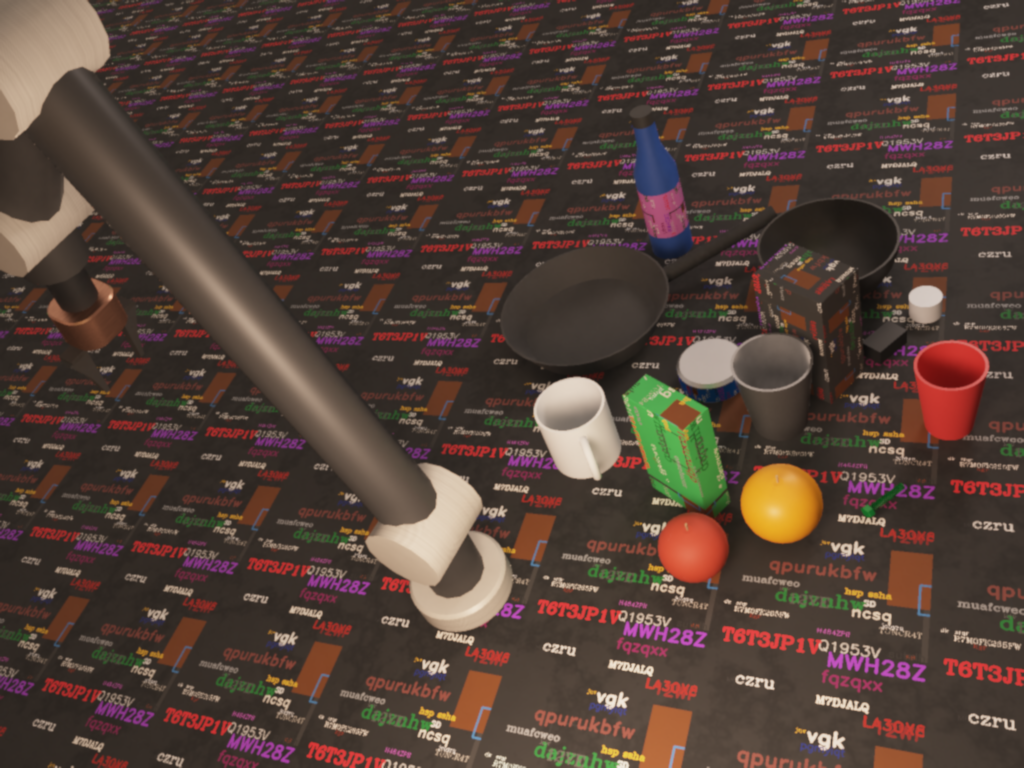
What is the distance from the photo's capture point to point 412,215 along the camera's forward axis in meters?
1.666

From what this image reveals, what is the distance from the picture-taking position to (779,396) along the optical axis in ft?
3.367

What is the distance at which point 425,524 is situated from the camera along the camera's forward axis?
957 millimetres

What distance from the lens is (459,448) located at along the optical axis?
1247 mm

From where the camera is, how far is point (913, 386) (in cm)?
109.4

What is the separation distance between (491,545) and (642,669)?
22.4 cm

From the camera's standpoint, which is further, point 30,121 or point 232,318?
point 232,318

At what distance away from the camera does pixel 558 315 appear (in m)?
1.361

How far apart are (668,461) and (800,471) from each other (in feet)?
0.451

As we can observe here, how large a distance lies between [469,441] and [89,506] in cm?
60.0

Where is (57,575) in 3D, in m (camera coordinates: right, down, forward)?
(-0.637, 0.269, 1.318)

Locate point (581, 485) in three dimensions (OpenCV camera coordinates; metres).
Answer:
(0.085, 0.124, 1.143)

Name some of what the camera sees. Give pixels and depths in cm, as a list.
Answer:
- mug [584,441]: 108.5 cm
- cup [950,371]: 102.5 cm

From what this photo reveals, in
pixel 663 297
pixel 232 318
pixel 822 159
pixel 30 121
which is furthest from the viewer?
pixel 822 159

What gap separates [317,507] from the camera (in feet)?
4.112

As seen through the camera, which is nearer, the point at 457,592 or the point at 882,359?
the point at 457,592

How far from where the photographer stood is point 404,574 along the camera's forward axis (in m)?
1.007

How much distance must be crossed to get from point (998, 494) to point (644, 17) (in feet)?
4.217
